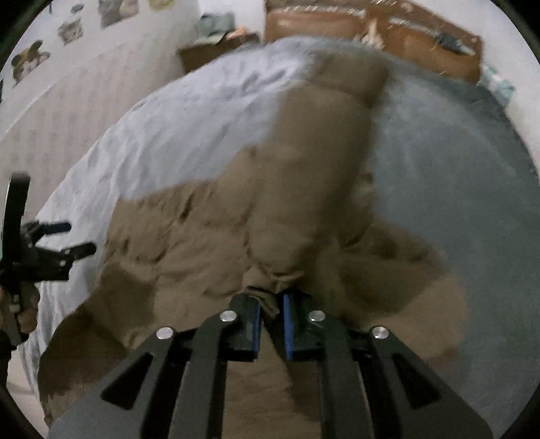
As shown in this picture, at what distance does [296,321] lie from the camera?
0.257 ft

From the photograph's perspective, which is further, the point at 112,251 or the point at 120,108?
the point at 120,108

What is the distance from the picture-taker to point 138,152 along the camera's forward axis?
41.6cm

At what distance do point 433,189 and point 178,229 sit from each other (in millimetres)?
419

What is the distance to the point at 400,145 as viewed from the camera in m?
0.364

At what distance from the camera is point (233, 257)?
0.194 meters

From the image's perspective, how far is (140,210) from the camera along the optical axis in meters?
0.246

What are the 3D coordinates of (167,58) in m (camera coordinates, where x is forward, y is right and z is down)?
(1.217, -0.907, -1.449)

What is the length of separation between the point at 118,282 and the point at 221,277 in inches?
5.18

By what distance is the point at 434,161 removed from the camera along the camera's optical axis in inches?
13.10

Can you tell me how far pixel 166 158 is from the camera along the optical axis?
383 millimetres

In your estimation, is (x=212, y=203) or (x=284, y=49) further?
(x=284, y=49)

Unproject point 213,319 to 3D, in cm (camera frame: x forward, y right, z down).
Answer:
(7.5, -2.3, 3.8)

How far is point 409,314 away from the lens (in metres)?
0.153

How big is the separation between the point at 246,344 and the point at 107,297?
8.31 inches

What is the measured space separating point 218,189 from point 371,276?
21.1 centimetres

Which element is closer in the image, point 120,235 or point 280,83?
point 120,235
